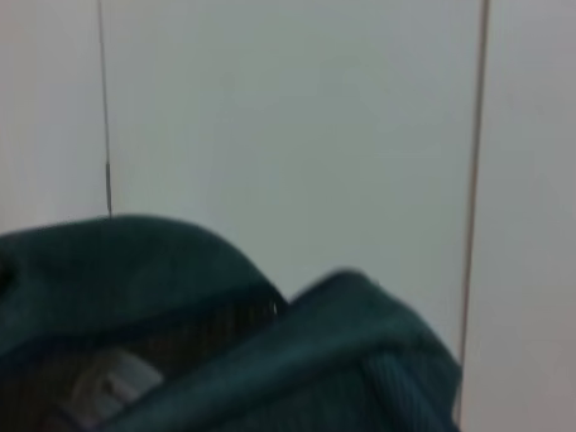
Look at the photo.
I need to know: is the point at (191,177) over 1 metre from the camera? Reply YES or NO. NO
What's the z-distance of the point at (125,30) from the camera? roughly 0.638 metres
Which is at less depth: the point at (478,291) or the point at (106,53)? the point at (478,291)
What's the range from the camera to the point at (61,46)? roughly 0.715 metres
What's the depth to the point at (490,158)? roughly 0.423 metres
